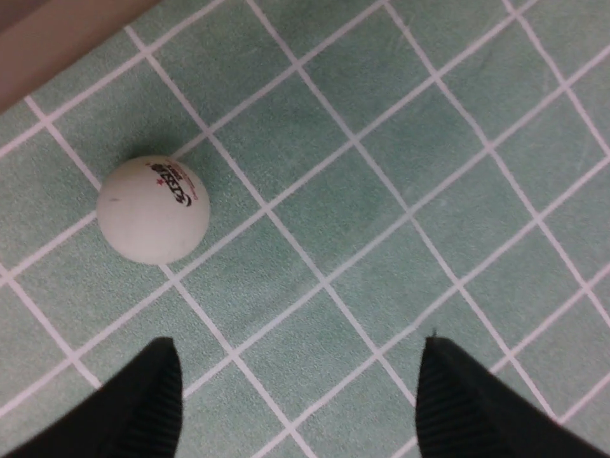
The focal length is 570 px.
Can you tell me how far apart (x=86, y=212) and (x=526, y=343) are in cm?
19.6

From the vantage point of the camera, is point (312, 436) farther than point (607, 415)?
No

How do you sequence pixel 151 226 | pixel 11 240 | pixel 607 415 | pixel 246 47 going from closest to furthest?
pixel 151 226 → pixel 11 240 → pixel 246 47 → pixel 607 415

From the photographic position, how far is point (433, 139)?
9.96 inches

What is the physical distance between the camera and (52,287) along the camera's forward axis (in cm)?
21.9

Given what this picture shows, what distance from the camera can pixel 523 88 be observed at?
26.3 centimetres

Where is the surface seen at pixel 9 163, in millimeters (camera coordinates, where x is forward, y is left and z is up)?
(218, 113, 25)

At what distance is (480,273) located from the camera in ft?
0.834

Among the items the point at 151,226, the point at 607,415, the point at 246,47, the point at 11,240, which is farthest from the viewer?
the point at 607,415

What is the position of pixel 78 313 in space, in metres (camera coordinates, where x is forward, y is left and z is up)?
(0.220, 0.088, -0.033)

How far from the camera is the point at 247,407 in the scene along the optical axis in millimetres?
231

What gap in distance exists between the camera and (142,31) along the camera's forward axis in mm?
231

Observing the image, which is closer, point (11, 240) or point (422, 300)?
point (11, 240)

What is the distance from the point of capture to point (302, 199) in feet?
0.788

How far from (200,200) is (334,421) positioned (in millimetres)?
109

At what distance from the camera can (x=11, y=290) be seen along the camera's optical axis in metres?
0.216

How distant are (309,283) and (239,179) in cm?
5.2

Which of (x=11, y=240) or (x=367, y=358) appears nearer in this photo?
(x=11, y=240)

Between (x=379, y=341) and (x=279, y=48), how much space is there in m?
0.131

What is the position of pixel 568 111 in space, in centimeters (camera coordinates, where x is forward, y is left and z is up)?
(26.7, -12.0, 5.3)

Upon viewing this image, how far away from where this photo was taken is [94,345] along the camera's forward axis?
220 mm

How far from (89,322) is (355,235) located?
0.369 feet

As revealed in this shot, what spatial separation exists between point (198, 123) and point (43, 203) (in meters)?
0.068
